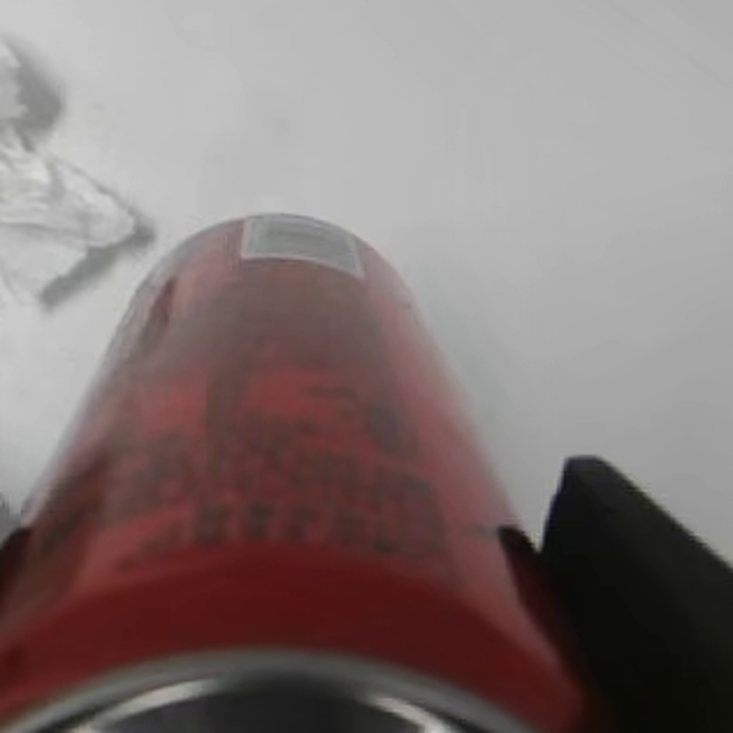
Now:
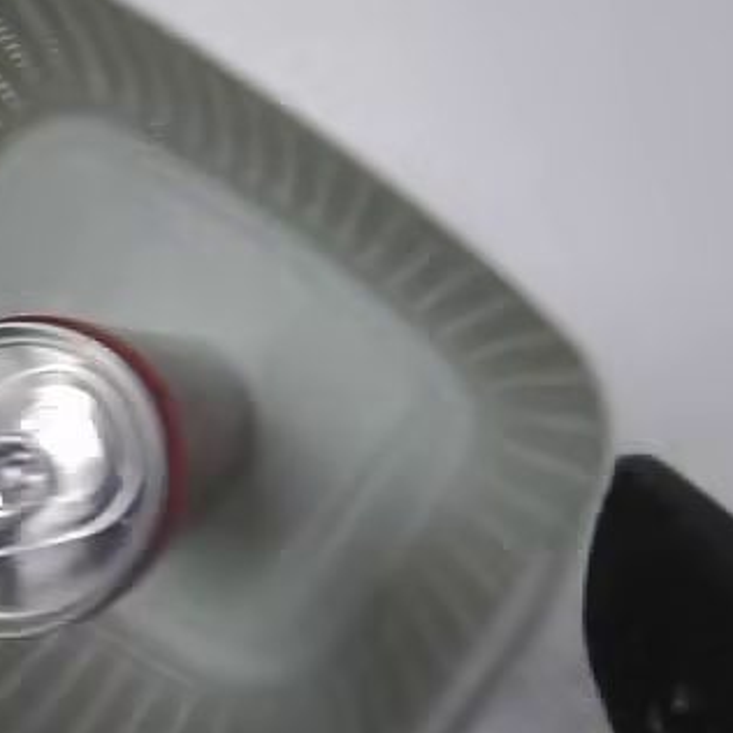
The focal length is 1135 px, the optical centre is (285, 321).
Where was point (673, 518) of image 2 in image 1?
on the gripper
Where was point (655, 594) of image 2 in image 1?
on the gripper
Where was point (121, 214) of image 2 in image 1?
out of view
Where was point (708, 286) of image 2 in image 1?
out of view
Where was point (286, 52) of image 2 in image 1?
out of view
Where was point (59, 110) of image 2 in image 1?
out of view
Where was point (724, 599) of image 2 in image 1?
on the gripper
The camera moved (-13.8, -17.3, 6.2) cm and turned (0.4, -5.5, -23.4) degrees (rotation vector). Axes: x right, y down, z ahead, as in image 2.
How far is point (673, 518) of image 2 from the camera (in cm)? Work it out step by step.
Same point in image 1: it moves with the camera, so can't triangulate
Estimated depth: about 10.4 cm
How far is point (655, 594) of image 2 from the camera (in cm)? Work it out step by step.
Same point in image 1: it moves with the camera, so can't triangulate
Estimated depth: about 10.5 cm
